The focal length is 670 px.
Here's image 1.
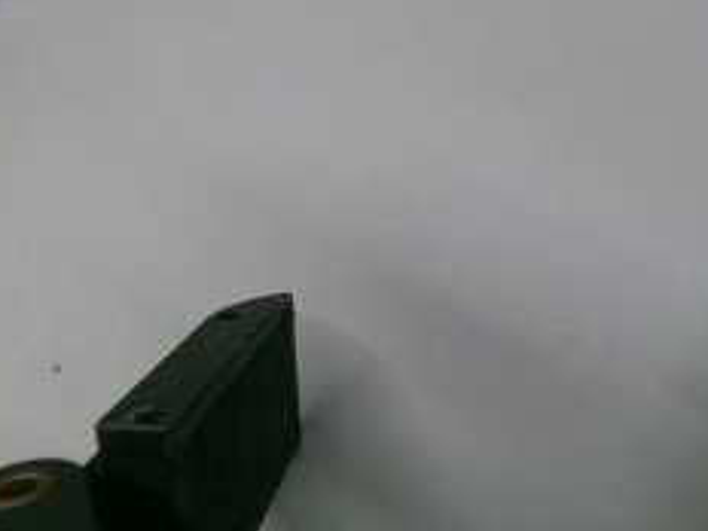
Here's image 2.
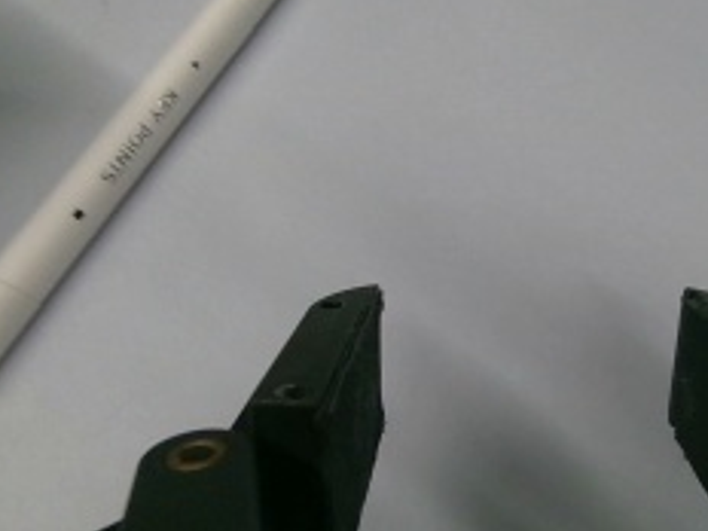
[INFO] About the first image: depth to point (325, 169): 5.2 inches
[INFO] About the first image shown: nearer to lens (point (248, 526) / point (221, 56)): point (248, 526)
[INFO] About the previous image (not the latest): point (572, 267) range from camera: 4.4 inches
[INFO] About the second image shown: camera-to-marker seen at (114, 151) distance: 6.5 inches
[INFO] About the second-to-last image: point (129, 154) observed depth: 5.5 inches
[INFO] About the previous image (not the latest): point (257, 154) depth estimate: 5.4 inches
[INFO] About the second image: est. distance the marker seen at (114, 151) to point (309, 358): 4.2 inches
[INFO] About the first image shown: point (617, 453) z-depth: 3.7 inches
